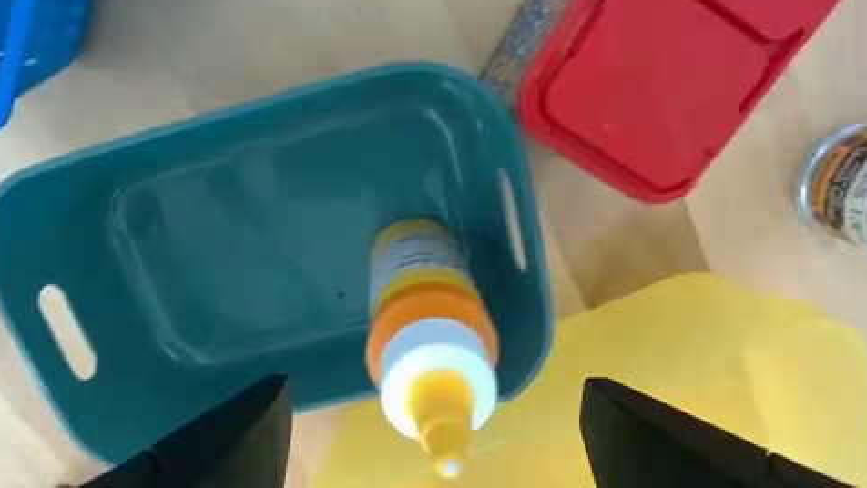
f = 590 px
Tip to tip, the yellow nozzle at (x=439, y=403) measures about 0.9in.
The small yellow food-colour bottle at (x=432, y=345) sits 5.4in from the camera.
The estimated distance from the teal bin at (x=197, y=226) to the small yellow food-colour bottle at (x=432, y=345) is 4.8in.
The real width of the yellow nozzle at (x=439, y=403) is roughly 0.5in.
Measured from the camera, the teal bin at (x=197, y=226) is 8.7in away.
